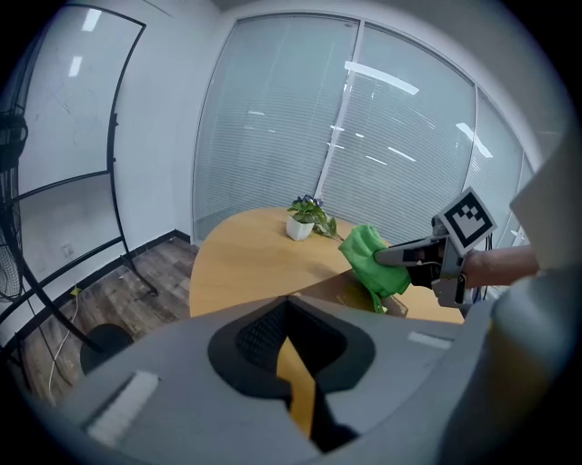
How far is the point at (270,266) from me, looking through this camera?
~301 millimetres

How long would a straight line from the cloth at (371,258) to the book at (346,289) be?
~74 millimetres

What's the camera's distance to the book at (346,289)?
~227 millimetres

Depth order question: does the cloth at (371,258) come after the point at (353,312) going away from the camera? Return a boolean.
true

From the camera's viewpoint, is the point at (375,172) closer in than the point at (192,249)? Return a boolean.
true

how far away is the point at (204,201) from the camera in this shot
~1112 millimetres

